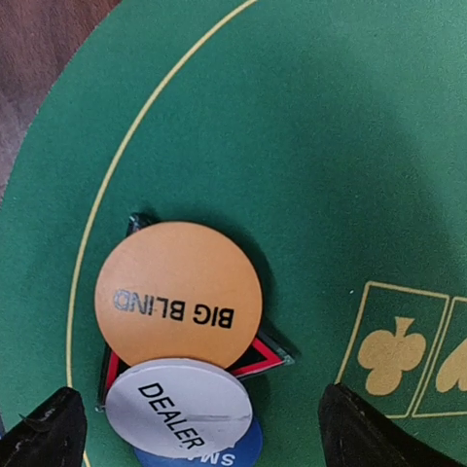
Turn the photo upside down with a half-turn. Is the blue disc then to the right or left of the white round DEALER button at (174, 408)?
Left.

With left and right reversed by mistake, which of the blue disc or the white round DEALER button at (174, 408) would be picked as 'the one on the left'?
The blue disc.

